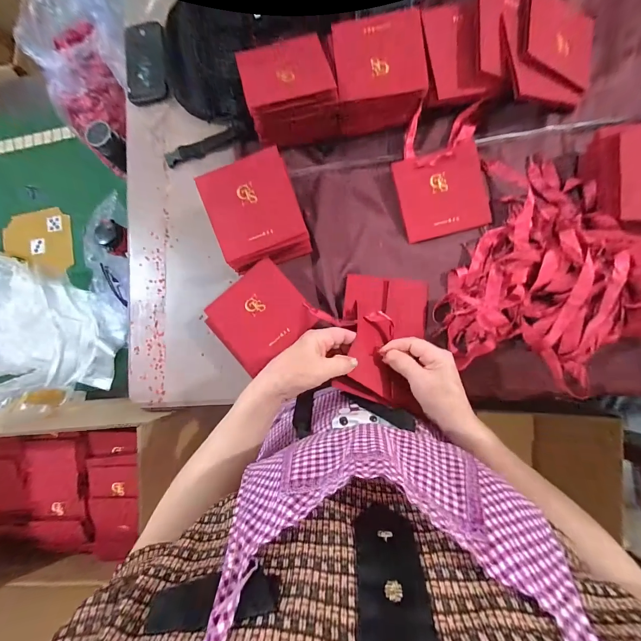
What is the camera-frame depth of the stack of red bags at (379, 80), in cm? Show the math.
Opposite edges: (369, 16), (384, 130)
Actual size parallel to the image plane ≈ 19.3 cm
Apparent size = √((384 − 369)² + (130 − 16)²) = 115 px
Focal length ≈ 310 px
Distance = focal length × actual size ÷ apparent size = 310 × 19.3 ÷ 115 = 52.0 cm
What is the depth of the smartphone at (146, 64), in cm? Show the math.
Opposite edges: (142, 23), (149, 105)
Actual size parallel to the image plane ≈ 16.2 cm
Apparent size = √((149 − 142)² + (105 − 23)²) = 82 px
Distance = focal length × actual size ÷ apparent size = 310 × 16.2 ÷ 82 = 61.2 cm
